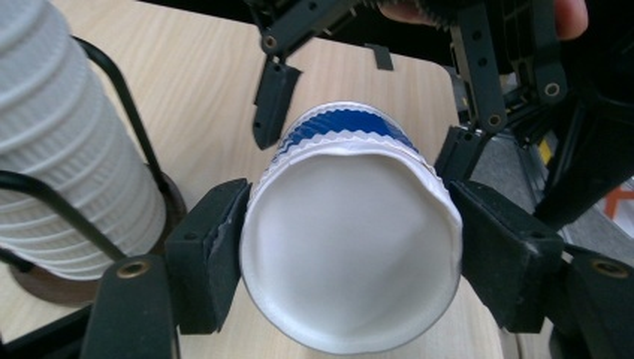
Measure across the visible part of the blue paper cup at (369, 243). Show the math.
Actual size ≈ 5.7 cm
Opposite edges: (260, 184), (454, 289)
Apparent size = √((454 − 260)² + (289 − 184)²) = 221 px
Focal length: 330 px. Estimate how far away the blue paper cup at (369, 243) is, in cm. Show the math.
Distance = focal length × actual size / apparent size = 330 × 5.7 / 221 = 8.5 cm
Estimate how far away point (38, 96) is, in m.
0.110
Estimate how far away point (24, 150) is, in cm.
11.5
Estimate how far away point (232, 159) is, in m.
0.282
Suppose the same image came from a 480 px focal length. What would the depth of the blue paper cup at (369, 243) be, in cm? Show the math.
Distance = focal length × actual size / apparent size = 480 × 5.7 / 221 = 12.4 cm
